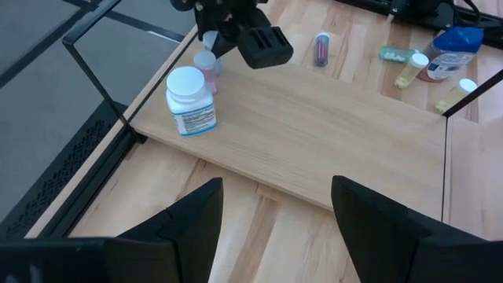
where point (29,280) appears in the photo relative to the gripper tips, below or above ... below
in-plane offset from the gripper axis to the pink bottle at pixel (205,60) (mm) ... left by 70; up by 46
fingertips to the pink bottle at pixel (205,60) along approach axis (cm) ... 23
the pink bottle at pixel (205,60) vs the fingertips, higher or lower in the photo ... higher
